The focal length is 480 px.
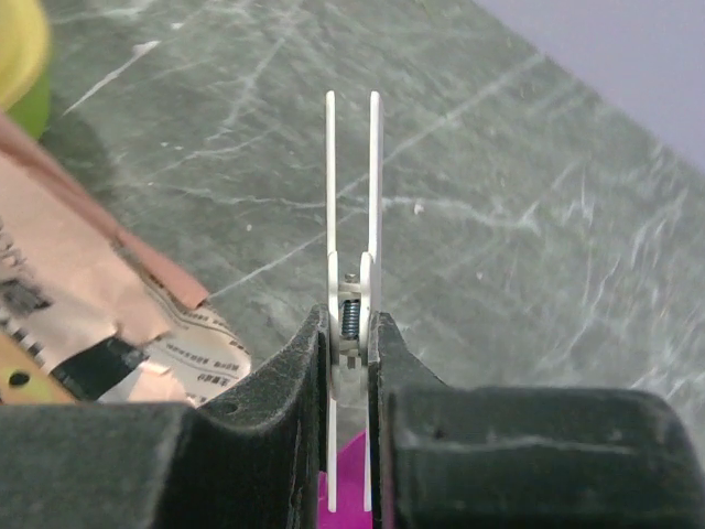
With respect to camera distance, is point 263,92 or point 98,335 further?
point 263,92

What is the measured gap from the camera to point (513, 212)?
429 mm

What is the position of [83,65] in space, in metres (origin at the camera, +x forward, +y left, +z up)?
(0.382, 0.211, 0.156)

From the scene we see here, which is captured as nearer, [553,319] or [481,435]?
[481,435]

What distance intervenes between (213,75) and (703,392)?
0.514m

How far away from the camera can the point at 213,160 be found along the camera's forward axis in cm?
38.1

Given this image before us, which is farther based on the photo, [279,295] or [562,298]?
[562,298]

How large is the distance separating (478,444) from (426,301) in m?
0.354

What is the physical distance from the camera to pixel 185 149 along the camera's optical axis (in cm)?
37.9

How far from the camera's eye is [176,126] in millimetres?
383

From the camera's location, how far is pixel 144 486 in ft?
0.109

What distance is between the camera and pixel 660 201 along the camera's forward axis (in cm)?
47.5

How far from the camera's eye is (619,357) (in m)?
0.406

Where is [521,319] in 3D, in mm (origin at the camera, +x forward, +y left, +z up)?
(396, -143, -46)

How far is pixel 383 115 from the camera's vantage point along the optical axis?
425 mm

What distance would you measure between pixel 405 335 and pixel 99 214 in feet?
0.730

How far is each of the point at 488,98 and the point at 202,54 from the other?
269 millimetres
